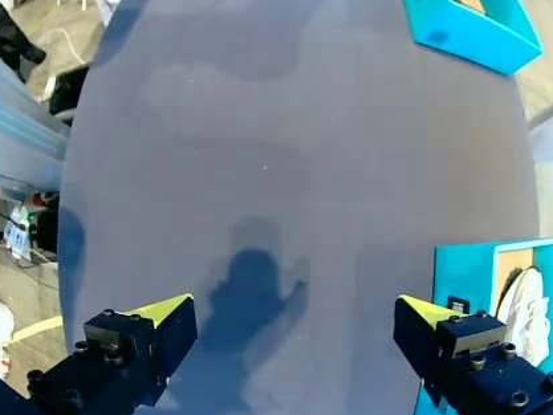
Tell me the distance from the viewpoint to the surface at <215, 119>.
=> 40.9 centimeters
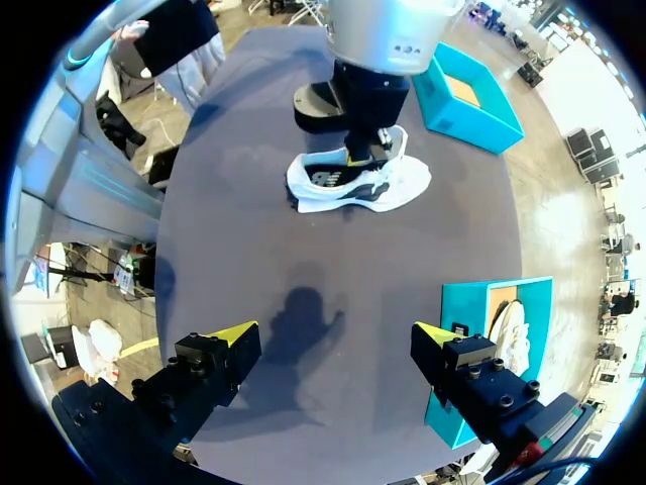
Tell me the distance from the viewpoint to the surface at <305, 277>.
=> 39.1 centimeters
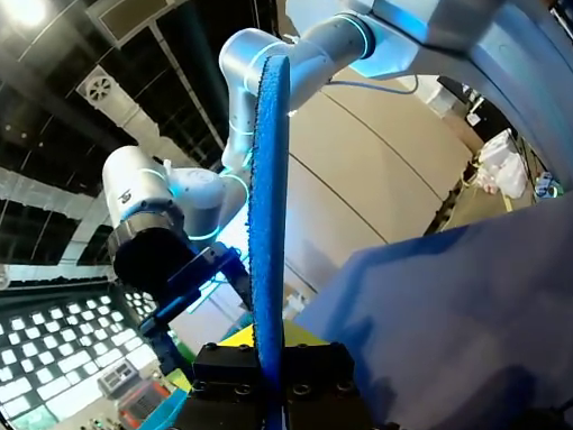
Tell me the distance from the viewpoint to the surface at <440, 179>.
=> 220.8 centimeters
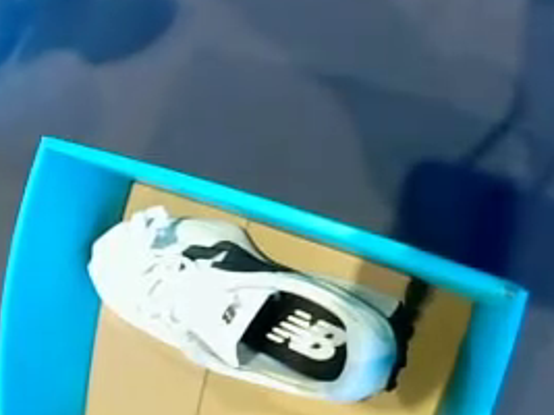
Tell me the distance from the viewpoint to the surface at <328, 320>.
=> 31.9 centimeters
